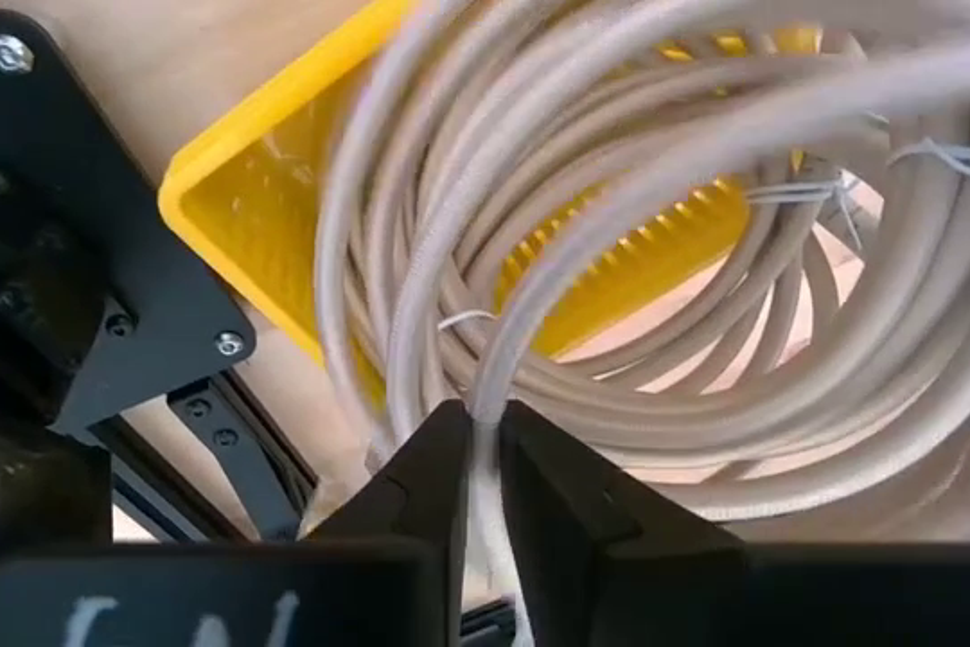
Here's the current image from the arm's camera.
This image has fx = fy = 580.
the yellow basket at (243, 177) left/right of gripper	left
tool tip to the yellow basket along axis (cm)	7.3
